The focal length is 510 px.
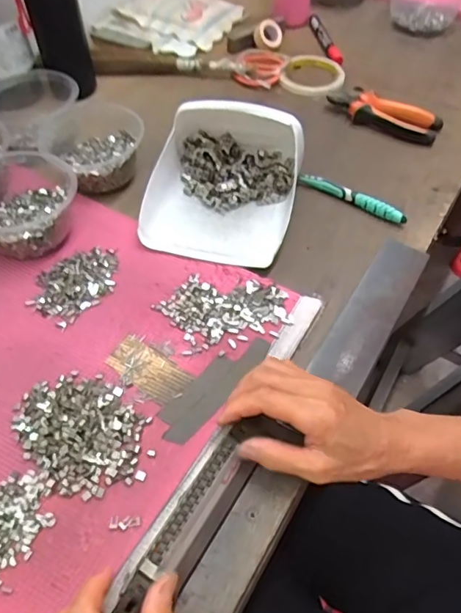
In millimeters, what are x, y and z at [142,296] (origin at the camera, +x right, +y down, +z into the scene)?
(-84, -9, 491)

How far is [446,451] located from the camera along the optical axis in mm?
372

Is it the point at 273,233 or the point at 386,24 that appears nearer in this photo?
the point at 273,233

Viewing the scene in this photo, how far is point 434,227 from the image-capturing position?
0.566m

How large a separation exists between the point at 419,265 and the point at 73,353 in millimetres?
345

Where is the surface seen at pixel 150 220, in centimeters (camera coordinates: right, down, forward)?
(-8.4, -9.0, 53.2)

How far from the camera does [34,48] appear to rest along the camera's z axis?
0.671m

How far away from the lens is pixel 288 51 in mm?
783

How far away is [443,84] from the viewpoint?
731mm

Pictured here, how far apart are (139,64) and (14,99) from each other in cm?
18.1

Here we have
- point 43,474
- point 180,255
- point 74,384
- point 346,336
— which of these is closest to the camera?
point 43,474

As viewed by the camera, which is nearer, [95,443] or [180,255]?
[95,443]

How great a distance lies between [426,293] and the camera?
1.416 metres

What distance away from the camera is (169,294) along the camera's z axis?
0.494 m

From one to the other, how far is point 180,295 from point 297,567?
0.313m

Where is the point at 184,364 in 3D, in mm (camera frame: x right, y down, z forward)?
(-40, 51, 442)

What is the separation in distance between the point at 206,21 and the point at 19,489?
0.729 metres

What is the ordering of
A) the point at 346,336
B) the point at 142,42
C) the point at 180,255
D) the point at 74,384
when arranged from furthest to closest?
1. the point at 142,42
2. the point at 180,255
3. the point at 346,336
4. the point at 74,384

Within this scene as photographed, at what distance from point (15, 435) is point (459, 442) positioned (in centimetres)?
34.2

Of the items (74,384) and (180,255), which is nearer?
(74,384)

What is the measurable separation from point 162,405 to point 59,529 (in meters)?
0.118

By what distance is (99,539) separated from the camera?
35.8cm

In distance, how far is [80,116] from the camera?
0.624 m
